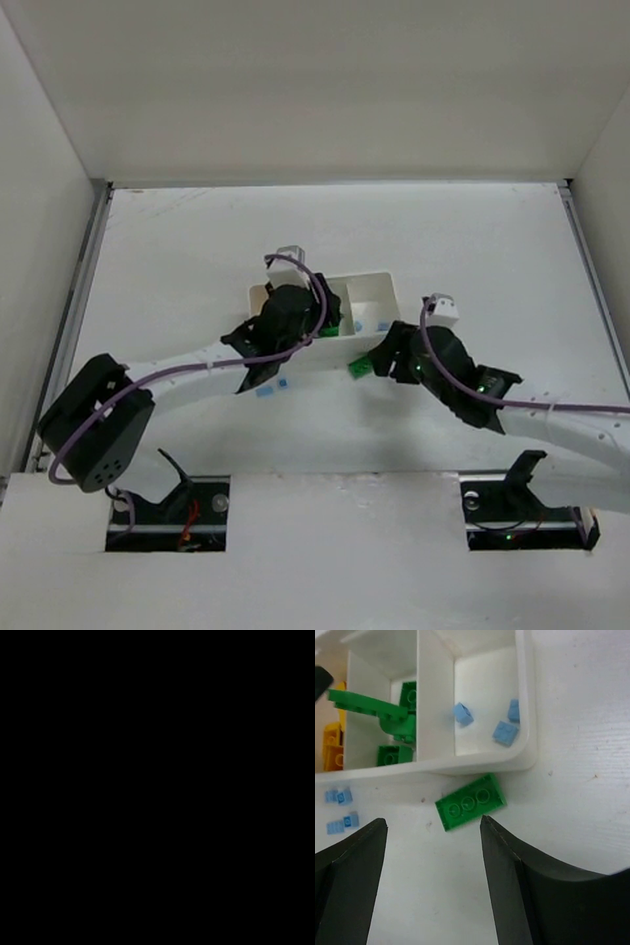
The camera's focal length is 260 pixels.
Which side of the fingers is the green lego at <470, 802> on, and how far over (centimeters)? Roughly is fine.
3cm to the right
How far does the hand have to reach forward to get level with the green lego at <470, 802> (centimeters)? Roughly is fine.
6cm
